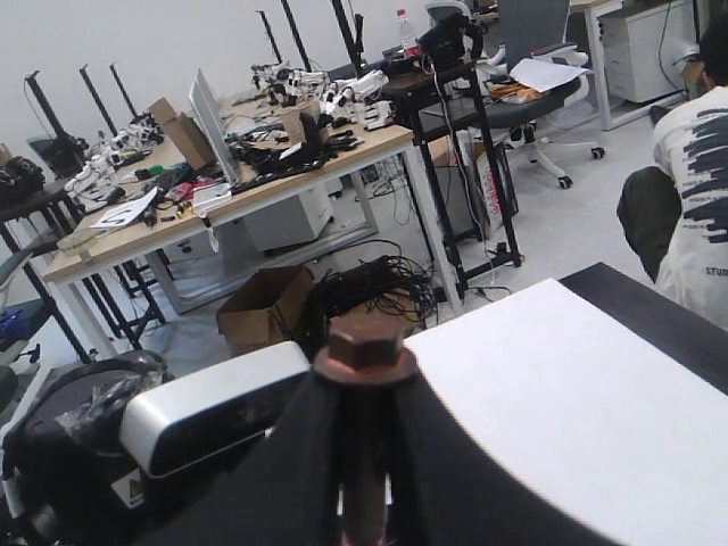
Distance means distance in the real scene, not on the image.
<question>How far is the point at column 243, row 249 away from the point at column 245, row 208? Round it.</question>
<answer>1.8 meters</answer>
<question>At what distance from the camera does the point at column 290, row 137 appear? Round it.</question>
<answer>2.0 meters</answer>
<question>Distance, the point at column 567, row 165 to the point at column 697, row 195? Round it.</question>
<answer>1.8 meters</answer>
<question>Can you tell me whether the point at column 567, row 165 or the point at column 131, row 100 is closer to the camera?</question>
<answer>the point at column 567, row 165</answer>
<question>Distance of the point at column 697, row 195 from the lens? Round it.</question>
<answer>1.2 meters</answer>
